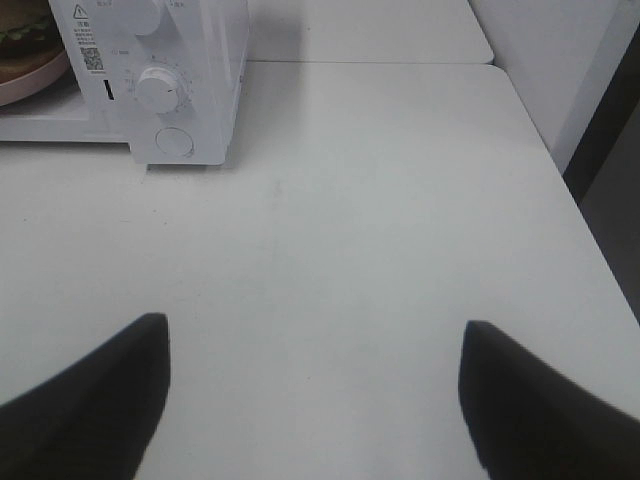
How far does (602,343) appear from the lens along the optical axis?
0.391m

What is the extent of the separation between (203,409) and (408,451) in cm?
14.3

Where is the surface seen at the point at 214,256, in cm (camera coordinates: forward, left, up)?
(44.7, 9.5, -3.1)

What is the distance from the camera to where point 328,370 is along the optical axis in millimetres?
373

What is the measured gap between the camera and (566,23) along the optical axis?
20.86 inches

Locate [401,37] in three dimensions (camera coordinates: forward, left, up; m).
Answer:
(0.724, -0.116, 0.265)

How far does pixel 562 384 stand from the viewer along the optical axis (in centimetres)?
8.9

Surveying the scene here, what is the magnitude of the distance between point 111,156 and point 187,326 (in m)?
0.240

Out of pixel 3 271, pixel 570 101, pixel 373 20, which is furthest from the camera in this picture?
pixel 373 20

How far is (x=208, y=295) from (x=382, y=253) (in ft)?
0.513

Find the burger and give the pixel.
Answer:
(25,34)

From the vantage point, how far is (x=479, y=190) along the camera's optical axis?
51.0 centimetres

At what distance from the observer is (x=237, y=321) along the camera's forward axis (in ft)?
1.317

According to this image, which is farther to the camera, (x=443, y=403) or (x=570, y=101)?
(x=570, y=101)

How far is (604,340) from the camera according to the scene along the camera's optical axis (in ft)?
1.288

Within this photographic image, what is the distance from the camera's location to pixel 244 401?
35.8 centimetres

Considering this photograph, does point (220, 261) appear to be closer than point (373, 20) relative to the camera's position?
Yes

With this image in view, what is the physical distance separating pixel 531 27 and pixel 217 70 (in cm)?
39.0
